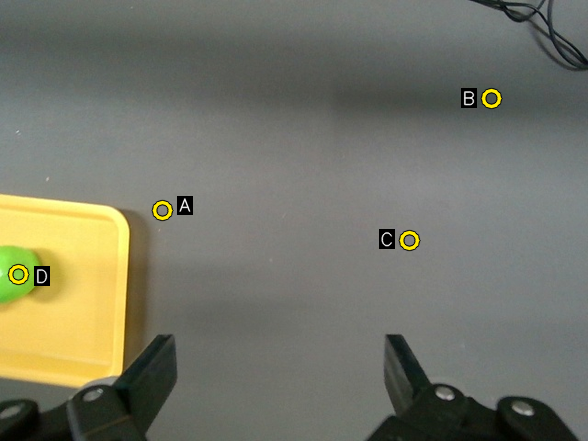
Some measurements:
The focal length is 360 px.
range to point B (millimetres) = 461
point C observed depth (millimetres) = 483
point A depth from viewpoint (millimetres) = 503
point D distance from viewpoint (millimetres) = 474
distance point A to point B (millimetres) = 471
